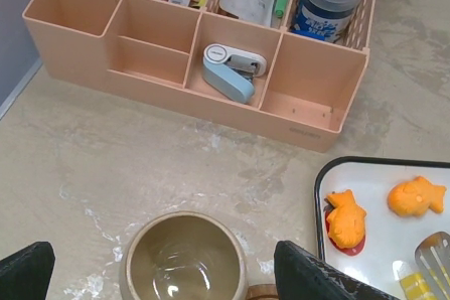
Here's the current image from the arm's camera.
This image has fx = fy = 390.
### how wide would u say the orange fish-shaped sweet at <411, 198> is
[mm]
approx. 41 mm

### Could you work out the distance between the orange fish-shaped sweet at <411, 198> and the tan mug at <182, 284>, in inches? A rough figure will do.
approx. 9 in

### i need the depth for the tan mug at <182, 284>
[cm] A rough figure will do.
approx. 35 cm

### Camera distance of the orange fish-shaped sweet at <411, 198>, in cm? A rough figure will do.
approx. 38 cm

